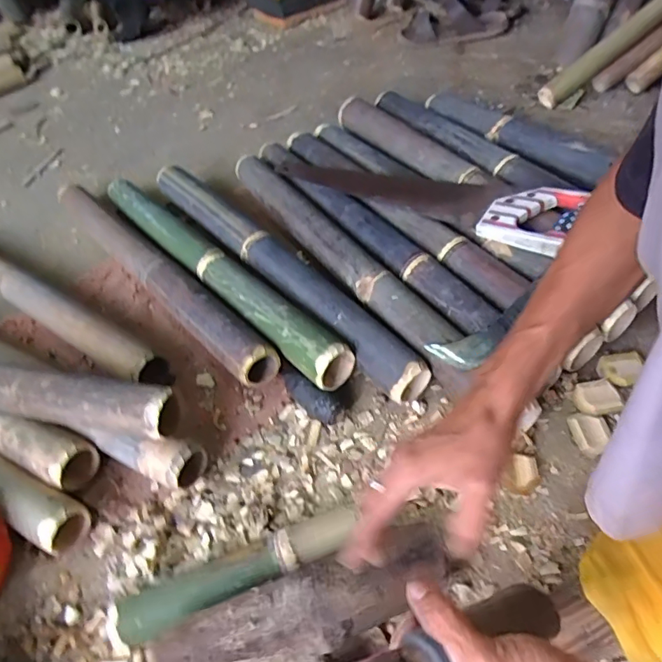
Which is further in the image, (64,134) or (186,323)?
(64,134)

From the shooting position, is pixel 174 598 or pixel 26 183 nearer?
pixel 174 598

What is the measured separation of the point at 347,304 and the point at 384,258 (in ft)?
0.314

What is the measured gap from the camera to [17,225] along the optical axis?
38.79 inches

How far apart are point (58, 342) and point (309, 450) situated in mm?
438

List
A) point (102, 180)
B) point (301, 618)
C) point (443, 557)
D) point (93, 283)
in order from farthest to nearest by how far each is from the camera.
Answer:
point (102, 180) > point (93, 283) > point (443, 557) > point (301, 618)

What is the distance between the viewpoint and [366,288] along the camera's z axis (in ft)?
2.109

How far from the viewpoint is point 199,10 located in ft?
4.776

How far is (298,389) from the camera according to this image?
59.0 centimetres

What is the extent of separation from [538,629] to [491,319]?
341 millimetres

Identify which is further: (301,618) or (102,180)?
(102,180)

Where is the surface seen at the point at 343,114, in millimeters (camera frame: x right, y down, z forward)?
(23, -401, 905)

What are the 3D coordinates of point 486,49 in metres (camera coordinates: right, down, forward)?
(0.336, -0.607, 1.051)

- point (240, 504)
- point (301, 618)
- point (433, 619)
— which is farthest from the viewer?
point (240, 504)

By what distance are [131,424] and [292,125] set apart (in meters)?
0.805

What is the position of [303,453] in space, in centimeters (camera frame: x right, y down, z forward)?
(-3.2, 14.4, 57.2)

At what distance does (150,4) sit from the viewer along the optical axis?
4.805ft

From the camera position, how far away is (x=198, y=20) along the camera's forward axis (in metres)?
1.452

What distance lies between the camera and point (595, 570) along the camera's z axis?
0.386 meters

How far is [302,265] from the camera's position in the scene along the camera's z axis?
2.263ft

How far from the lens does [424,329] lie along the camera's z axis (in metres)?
0.582

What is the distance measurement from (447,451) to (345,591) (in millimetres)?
178

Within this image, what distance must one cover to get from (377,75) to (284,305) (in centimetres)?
78.1
